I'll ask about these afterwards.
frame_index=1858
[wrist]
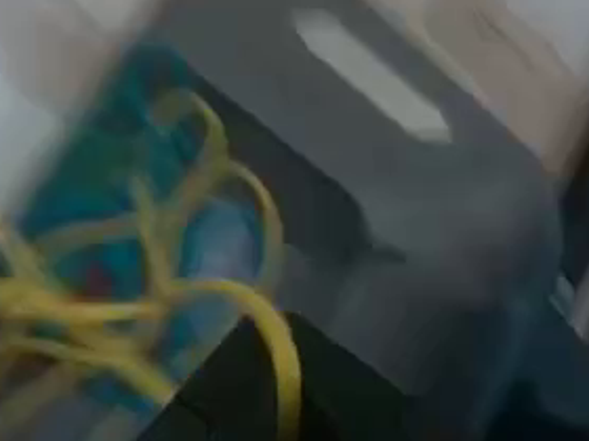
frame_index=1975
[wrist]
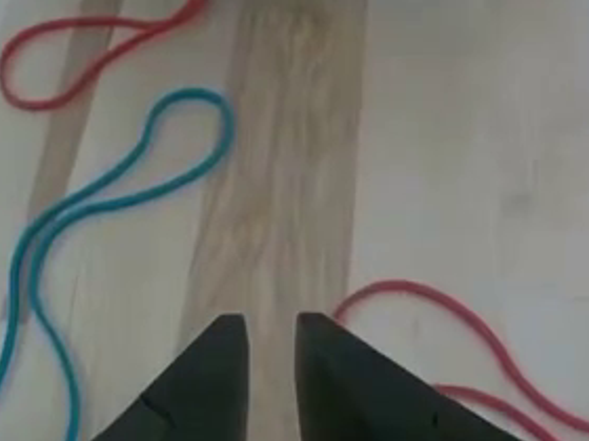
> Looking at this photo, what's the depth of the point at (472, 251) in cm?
approx. 20.9 centimeters
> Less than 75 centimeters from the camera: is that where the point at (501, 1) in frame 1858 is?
yes
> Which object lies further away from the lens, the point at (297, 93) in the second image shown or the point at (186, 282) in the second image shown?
the point at (297, 93) in the second image shown
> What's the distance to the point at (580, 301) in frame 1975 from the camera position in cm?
approx. 20.3 centimeters
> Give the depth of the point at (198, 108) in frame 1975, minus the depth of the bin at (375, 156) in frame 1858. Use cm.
-5.9 centimeters
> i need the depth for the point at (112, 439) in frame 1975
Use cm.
approx. 6.3 centimeters
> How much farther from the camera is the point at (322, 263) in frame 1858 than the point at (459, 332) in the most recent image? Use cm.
7.7 centimeters
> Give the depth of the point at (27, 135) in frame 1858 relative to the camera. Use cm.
approx. 21.9 centimeters
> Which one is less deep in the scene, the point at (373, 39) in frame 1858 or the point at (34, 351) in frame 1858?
the point at (34, 351) in frame 1858
